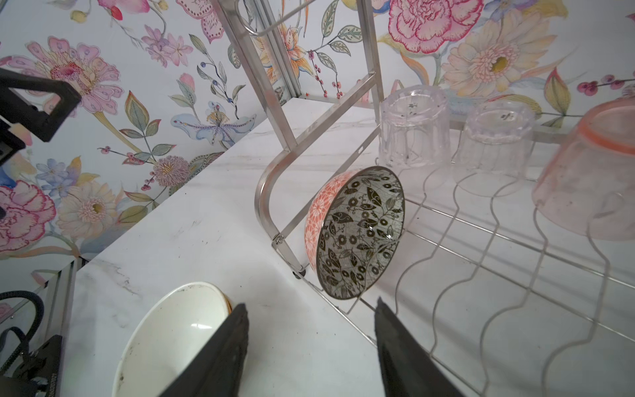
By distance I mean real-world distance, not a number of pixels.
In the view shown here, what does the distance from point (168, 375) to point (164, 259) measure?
0.234 metres

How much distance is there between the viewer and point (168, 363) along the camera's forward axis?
9.64 inches

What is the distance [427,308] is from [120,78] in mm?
703

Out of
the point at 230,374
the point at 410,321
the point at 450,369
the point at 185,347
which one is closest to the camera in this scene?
the point at 230,374

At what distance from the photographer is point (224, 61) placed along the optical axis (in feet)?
2.039

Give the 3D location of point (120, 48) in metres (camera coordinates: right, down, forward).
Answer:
(-0.412, -0.285, 0.484)

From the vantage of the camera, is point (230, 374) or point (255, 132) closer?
point (230, 374)

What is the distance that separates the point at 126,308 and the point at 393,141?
1.616ft

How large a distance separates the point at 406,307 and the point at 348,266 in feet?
0.257

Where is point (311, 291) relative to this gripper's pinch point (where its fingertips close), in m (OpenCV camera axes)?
(0.004, 0.075, 0.194)

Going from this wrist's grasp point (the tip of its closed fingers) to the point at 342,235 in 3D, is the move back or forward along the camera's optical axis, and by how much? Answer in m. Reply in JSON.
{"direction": "forward", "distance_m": 0.153}

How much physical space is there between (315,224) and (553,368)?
0.717ft

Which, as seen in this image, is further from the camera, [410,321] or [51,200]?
[51,200]

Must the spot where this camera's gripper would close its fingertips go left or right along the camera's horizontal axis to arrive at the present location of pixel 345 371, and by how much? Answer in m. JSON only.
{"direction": "right", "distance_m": 0.037}

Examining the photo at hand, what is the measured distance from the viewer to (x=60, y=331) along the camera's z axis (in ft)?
1.307

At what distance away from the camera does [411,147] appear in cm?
23.9

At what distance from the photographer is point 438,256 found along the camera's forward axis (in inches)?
10.27

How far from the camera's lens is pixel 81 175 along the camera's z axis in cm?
51.1

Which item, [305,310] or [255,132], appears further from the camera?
[255,132]

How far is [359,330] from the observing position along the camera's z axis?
240 mm

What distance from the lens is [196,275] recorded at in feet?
1.230

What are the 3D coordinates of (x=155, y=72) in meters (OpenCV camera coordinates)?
(-0.370, -0.261, 0.535)

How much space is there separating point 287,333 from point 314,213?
0.552ft

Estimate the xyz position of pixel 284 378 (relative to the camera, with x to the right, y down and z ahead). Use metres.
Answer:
(-0.026, 0.190, 0.236)

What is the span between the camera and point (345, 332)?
245 mm

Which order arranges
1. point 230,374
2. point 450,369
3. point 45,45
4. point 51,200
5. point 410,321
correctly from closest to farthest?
point 230,374, point 450,369, point 410,321, point 45,45, point 51,200

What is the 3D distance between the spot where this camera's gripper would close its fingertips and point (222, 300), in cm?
17.9
